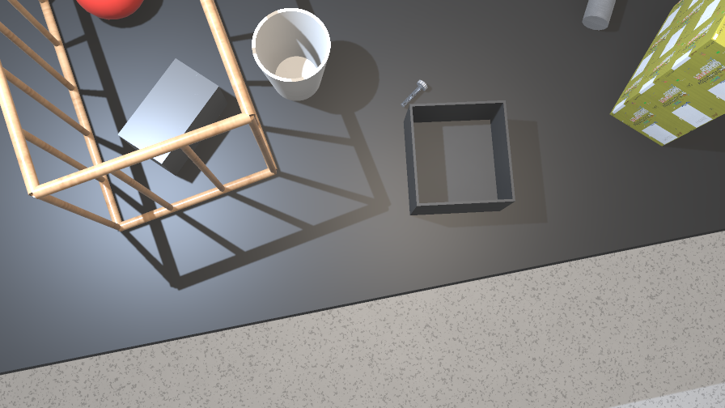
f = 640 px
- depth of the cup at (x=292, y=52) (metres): 0.653
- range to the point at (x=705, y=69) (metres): 0.520
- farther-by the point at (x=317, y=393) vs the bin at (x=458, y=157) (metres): 0.604
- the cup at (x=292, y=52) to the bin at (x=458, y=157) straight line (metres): 0.200
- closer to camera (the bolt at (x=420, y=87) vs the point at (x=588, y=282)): bolt at (x=420, y=87)
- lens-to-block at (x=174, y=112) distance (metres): 0.597
